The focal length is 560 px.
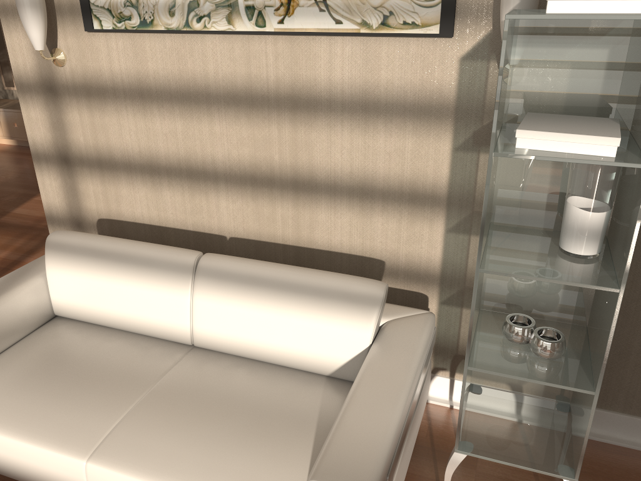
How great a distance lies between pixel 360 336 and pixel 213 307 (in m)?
0.57

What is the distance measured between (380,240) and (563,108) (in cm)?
90

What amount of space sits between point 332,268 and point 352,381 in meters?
0.59

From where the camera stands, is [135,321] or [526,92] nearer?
[526,92]

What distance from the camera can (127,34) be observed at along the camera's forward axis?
7.54 ft

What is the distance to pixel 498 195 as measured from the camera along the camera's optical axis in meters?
1.75

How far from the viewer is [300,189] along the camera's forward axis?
230cm

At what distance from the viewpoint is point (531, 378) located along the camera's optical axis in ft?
5.15

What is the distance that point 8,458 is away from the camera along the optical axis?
1777 millimetres

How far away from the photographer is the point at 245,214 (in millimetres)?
2446

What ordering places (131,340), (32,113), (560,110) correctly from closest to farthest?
(560,110), (131,340), (32,113)

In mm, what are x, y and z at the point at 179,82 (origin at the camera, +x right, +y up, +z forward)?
(-583, 655, 2302)

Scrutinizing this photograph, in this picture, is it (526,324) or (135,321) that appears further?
(135,321)

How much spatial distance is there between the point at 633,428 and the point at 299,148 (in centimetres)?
172

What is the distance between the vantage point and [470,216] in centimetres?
209

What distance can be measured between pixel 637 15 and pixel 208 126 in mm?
1637

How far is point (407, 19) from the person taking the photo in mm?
1888

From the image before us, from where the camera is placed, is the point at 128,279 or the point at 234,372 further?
the point at 128,279

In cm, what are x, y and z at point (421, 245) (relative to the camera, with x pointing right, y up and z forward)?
(40, -2, 221)

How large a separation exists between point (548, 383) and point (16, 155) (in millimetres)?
6356

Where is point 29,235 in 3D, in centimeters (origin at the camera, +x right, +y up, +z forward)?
(-219, 4, 418)

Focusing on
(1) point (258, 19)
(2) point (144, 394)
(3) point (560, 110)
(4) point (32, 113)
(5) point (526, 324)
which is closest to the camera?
(3) point (560, 110)

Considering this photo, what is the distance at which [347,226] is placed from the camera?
229 centimetres
